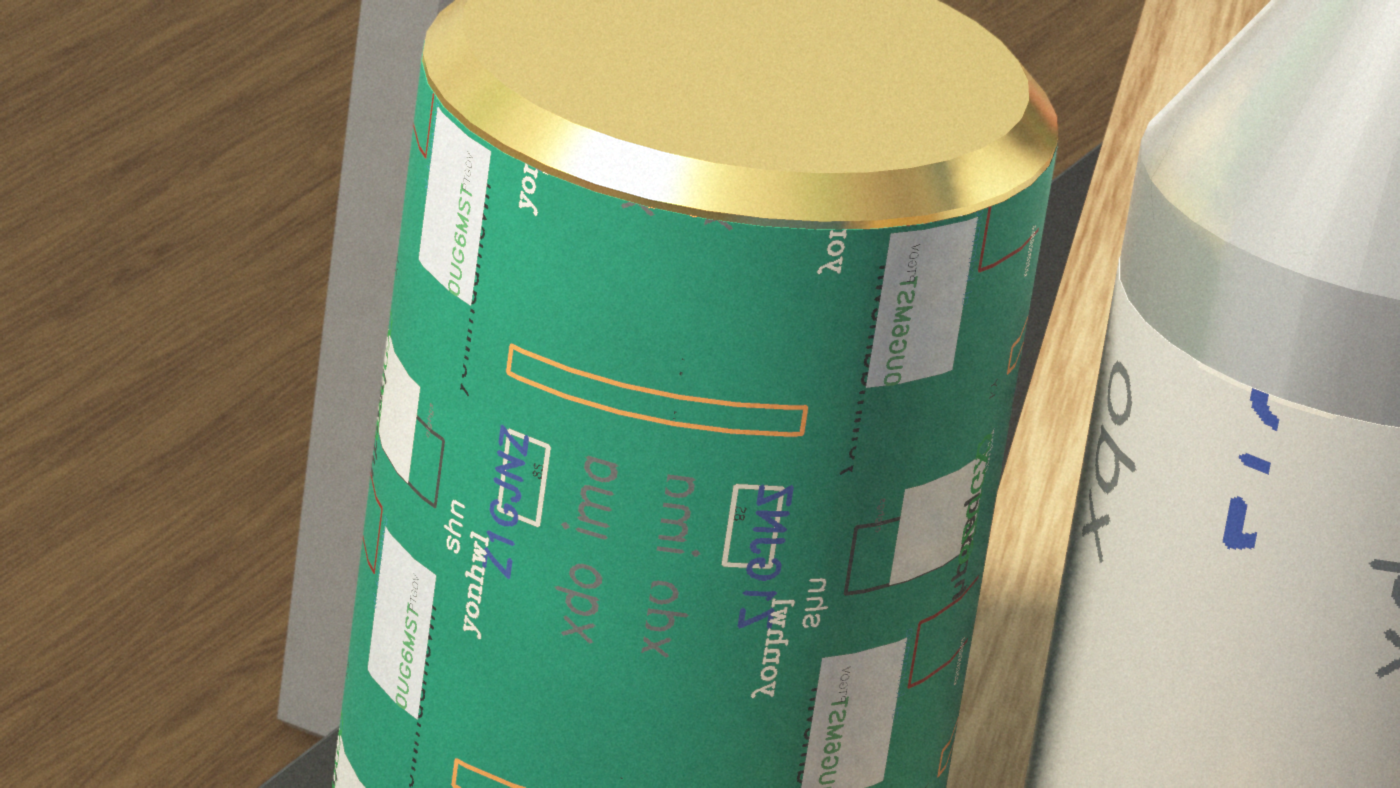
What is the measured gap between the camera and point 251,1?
3.065m

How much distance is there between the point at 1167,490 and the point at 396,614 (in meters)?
0.092

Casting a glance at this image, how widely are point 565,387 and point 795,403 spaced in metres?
0.026

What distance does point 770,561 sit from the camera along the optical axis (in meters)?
0.686

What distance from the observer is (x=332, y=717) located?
2387 millimetres

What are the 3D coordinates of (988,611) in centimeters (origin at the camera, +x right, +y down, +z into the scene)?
(3.9, 2.9, 82.1)

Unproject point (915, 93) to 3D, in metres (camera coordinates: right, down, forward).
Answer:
(0.025, -0.034, 0.694)

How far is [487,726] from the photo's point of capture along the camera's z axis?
702 millimetres

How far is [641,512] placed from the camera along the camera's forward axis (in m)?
0.683

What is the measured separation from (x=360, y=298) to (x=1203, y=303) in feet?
5.389

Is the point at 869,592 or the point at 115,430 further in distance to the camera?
the point at 115,430

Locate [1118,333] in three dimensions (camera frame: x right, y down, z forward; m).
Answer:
(0.048, -0.007, 0.699)

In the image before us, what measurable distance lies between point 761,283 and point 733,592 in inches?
1.53

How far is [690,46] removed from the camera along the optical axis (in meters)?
0.698

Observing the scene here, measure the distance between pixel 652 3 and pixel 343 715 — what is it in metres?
0.095

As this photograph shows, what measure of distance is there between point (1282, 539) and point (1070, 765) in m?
0.047

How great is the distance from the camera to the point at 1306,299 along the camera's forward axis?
67.1cm

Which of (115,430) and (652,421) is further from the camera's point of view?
(115,430)

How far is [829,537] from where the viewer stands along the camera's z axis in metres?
0.688

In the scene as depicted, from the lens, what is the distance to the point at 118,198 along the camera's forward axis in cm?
283.0
